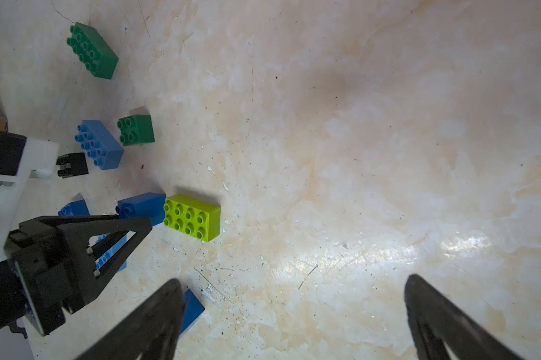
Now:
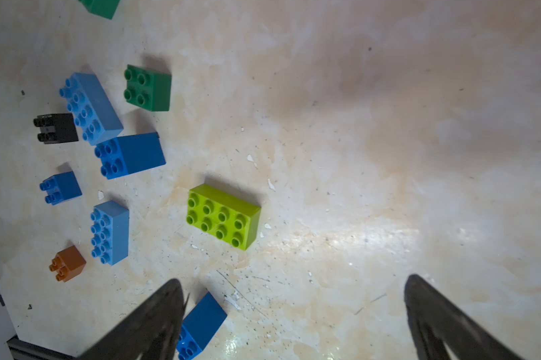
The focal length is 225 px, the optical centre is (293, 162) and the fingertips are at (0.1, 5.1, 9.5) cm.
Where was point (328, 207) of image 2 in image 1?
[266, 198]
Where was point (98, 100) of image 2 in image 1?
[103, 135]
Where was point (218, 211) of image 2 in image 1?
[185, 211]
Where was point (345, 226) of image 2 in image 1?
[280, 212]
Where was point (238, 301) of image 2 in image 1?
[211, 293]
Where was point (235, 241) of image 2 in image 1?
[199, 234]
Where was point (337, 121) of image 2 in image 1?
[264, 131]
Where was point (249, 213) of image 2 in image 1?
[208, 210]
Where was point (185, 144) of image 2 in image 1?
[164, 164]
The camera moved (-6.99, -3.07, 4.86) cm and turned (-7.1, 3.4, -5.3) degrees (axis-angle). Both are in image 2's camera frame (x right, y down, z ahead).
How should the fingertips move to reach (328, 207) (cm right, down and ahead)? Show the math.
In image 1: (266, 198)
Lens distortion: small
Without the rotation = (266, 198) rotated by (7.1, -3.4, 5.3) degrees = (251, 167)
Shift in x = 251 - 328 = -77 px
Pixels from centre = 251 - 293 = -42 px
Depth = (focal length · move right - pixels from centre · move ahead) / shift = (225 · (-6.99) - (-42) · 4.86) / (-77) = (-1572.75 - (-204.12)) / (-77) = -1368.63 / (-77) = 17.8 cm
Right of the camera ≈ 2.8 cm
Down from the camera ≈ 3.3 cm
Offset = (right, down, depth) - fingertips = (2.8, 3.3, 17.8) - (0.1, 5.1, 9.5) = (2.7, -1.8, 8.3) cm
Between the fingers? no
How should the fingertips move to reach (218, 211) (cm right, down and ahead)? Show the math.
In image 1: (185, 211)
Lens distortion: small
Without the rotation = (185, 211) rotated by (7.1, -3.4, 5.3) degrees = (167, 173)
Shift in x = 167 - 218 = -51 px
Pixels from centre = 167 - 293 = -126 px
Depth = (focal length · move right - pixels from centre · move ahead) / shift = (225 · (-6.99) - (-126) · 4.86) / (-51) = (-1572.75 - (-612.36)) / (-51) = -960.39 / (-51) = 18.8 cm
Right of the camera ≈ -6.3 cm
Down from the camera ≈ 3.8 cm
Offset = (right, down, depth) - fingertips = (-6.3, 3.8, 18.8) - (0.1, 5.1, 9.5) = (-6.4, -1.3, 9.3) cm
Between the fingers? no
